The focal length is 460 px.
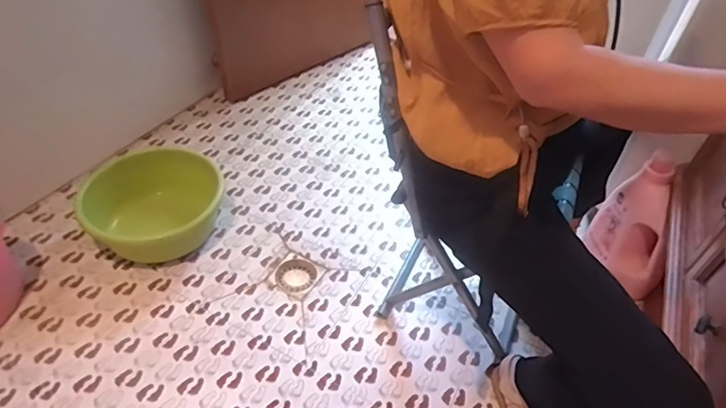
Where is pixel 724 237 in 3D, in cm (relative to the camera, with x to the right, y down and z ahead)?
(56.9, 5.3, 73.1)

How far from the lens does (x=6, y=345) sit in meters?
1.000

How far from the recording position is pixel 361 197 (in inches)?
56.10

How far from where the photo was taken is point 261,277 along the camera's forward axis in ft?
3.878

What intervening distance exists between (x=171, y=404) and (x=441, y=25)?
34.04 inches

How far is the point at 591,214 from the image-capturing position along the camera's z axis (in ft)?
4.193

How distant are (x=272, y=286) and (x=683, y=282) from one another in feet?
2.841

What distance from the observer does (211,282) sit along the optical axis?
1152mm

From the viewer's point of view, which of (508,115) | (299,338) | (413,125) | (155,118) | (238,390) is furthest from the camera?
(155,118)

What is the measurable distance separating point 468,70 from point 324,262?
2.468 feet

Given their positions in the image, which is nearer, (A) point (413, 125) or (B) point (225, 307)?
(A) point (413, 125)

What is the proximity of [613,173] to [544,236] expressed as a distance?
500mm

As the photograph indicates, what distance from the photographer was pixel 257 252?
4.064 ft

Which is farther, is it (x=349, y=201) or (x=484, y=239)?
(x=349, y=201)

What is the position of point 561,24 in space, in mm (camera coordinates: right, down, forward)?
(197, -178, 460)

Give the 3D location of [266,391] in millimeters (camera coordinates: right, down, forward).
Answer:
(-200, 388, 962)

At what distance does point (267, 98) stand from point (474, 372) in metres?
1.251

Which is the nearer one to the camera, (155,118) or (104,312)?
(104,312)

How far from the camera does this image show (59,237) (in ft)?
4.025

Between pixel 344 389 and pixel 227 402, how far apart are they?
0.781 feet

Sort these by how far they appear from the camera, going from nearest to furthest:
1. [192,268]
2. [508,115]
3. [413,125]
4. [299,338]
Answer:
[508,115] → [413,125] → [299,338] → [192,268]

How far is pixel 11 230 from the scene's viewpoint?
123.5cm

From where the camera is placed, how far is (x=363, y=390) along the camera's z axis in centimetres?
98.0
